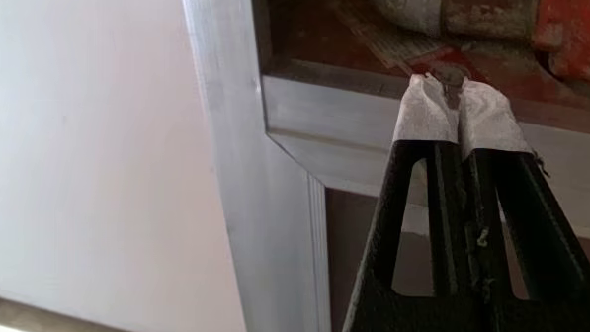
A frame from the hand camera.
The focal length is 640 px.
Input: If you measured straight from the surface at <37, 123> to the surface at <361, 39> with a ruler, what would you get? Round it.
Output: 0.55m.
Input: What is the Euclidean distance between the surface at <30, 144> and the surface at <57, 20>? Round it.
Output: 0.22m.
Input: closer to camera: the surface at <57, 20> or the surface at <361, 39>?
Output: The surface at <361, 39>.
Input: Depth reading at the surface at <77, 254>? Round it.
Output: 1.00m.
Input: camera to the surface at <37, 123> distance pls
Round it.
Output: 0.81m.
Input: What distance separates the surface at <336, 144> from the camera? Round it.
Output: 0.35m.
